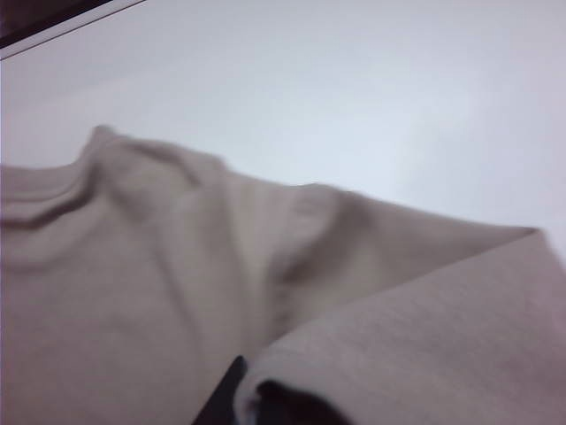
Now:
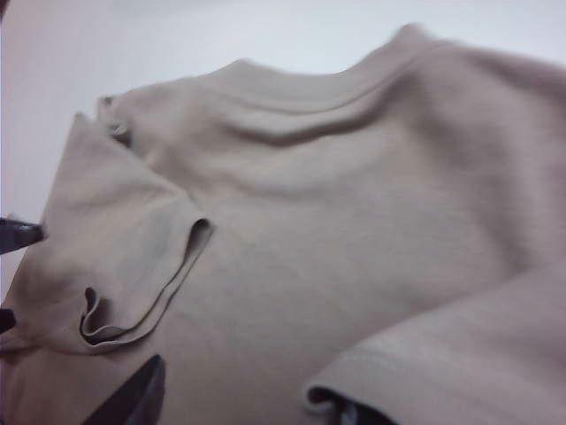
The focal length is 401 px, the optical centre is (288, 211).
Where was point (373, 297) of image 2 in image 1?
[100, 331]
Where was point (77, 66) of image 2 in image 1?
out of view
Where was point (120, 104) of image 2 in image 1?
out of view
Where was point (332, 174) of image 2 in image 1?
[68, 244]
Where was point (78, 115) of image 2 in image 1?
out of view
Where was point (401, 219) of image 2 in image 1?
[112, 267]
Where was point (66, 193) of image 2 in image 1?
out of view
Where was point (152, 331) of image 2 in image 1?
out of view
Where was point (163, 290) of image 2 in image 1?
out of view
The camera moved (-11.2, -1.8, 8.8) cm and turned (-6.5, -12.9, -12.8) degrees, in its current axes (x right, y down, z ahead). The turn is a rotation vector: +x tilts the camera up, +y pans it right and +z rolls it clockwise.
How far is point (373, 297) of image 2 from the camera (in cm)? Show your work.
Same point in image 1: (100, 331)
Lens distortion: small
Without the rotation = (100, 331) rotated by (6.5, 12.9, 12.8) degrees = (189, 245)
Disparity in x = 189 - 373 = -184 px
Pixels from centre = 189 - 288 = -99 px
Depth = (focal length × move right - pixels from centre × move ahead) / disparity = (401 × (-11.2) - (-99) × 8.8) / (-184) = (-4491.2 - (-871.2)) / (-184) = -3620 / (-184) = 19.7 cm
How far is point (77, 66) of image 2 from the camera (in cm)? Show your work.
Same point in image 1: out of view, so can't triangulate
Depth ≈ 46.9 cm
